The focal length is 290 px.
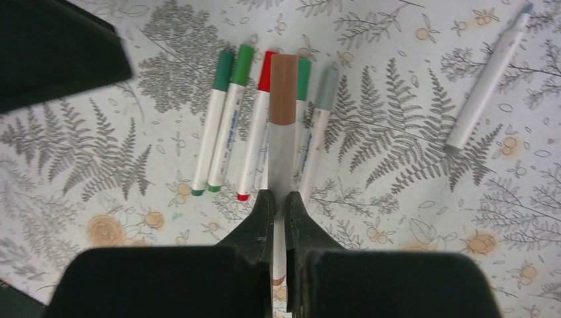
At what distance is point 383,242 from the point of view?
0.243 meters

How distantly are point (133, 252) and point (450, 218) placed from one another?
25.3 centimetres

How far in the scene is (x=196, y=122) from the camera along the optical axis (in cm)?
24.5

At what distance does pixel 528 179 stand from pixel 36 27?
29.4 cm

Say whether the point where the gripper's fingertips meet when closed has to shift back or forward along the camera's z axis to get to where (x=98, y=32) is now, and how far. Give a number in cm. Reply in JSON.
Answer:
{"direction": "back", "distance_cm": 7.4}

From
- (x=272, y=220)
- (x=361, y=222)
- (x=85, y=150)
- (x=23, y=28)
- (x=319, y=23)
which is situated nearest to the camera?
(x=23, y=28)

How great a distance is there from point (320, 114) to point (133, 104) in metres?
0.163

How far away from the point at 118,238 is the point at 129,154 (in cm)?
8.7

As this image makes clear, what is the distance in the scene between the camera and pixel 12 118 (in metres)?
0.269

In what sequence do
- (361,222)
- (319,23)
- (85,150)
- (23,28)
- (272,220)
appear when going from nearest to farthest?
(23,28), (272,220), (319,23), (361,222), (85,150)

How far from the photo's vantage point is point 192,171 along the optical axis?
0.833 ft

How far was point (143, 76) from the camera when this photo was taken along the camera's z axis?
0.244m

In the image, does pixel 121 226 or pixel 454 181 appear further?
pixel 121 226

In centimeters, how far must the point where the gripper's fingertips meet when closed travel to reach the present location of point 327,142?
9.8

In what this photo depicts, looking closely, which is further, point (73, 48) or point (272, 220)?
point (272, 220)

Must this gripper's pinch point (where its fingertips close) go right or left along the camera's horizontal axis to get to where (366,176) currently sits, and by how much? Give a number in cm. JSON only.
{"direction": "right", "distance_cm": 6.9}

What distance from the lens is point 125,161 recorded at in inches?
10.27

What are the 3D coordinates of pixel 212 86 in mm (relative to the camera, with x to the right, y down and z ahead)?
(-56, -61, 228)

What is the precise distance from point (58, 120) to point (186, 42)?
0.476 ft

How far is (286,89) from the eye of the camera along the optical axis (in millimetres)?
124

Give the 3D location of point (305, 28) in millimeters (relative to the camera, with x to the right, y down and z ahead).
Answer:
(17, -103, 220)

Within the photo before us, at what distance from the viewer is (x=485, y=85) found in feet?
0.664

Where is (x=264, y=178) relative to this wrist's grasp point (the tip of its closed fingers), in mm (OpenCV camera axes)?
(-15, -4, 96)

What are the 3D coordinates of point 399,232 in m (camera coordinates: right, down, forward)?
(0.098, 0.059, 0.239)

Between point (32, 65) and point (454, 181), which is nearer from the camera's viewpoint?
point (32, 65)

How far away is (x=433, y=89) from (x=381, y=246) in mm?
133

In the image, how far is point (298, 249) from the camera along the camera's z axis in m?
0.075
